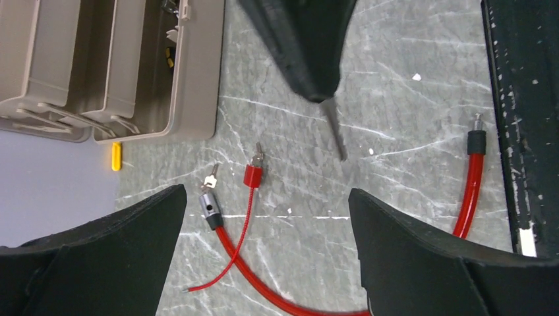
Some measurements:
what sideways move puts the gripper in line with the thin metal key @ (329, 105)?
29 mm right, more or less.
